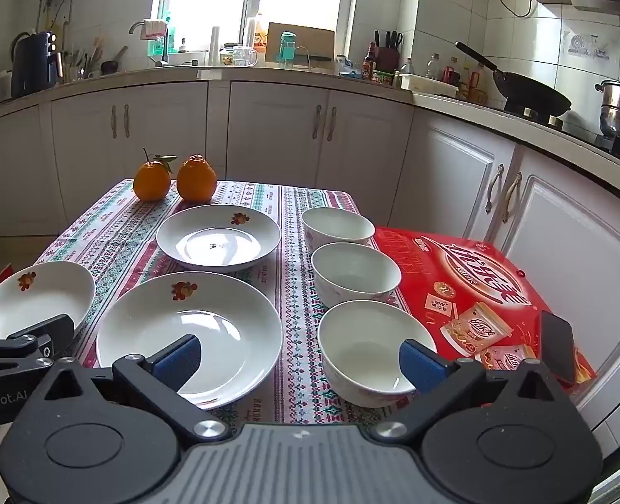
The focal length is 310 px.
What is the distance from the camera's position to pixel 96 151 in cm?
104.0

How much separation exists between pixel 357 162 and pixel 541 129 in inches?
32.94

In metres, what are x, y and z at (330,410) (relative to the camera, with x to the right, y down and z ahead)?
(0.019, 0.139, 0.247)

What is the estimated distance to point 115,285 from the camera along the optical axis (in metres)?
0.34

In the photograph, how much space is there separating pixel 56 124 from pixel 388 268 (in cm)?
143.5

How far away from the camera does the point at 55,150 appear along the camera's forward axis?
976 millimetres

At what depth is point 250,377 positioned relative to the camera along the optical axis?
9.78 inches

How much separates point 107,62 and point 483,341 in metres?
1.92

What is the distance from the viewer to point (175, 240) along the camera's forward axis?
1.404 feet

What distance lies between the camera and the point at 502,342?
0.37 meters

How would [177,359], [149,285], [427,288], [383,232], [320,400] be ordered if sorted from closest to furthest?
[177,359] → [320,400] → [149,285] → [427,288] → [383,232]

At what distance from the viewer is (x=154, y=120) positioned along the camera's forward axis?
1.04 meters

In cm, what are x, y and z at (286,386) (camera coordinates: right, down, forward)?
(-2.1, 12.3, 26.5)

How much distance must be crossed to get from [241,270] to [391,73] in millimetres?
1466

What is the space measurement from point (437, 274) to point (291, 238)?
25.4 centimetres

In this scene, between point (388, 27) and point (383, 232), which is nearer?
point (383, 232)

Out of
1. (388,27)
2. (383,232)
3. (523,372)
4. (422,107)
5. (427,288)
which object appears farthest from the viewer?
(388,27)

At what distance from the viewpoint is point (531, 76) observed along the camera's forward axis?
95.6 centimetres

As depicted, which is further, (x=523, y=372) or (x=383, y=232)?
(x=383, y=232)

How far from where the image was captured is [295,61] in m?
1.33

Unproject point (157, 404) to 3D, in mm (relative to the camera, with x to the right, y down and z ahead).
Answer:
(-35, 34, 58)

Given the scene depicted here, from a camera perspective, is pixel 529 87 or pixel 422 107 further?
pixel 422 107

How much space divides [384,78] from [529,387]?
161.4 cm
